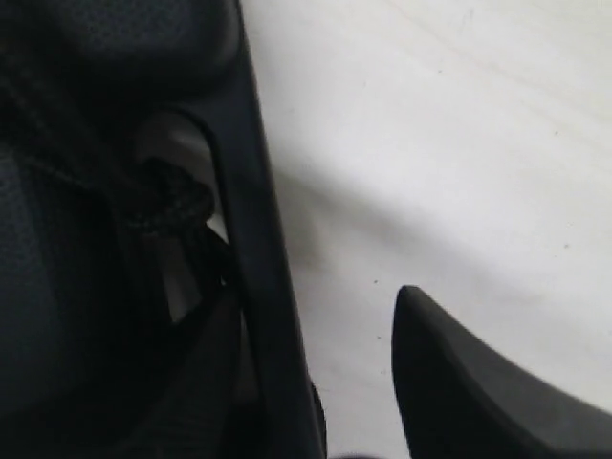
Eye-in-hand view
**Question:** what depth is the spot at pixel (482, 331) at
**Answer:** 176 millimetres from the camera.

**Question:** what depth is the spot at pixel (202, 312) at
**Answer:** 98 millimetres from the camera.

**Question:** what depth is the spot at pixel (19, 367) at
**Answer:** 89 millimetres from the camera.

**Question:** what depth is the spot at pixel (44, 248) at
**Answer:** 88 millimetres from the camera.

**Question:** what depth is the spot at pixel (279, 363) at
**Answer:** 116 millimetres from the camera.

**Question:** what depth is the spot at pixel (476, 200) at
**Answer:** 166 millimetres from the camera.

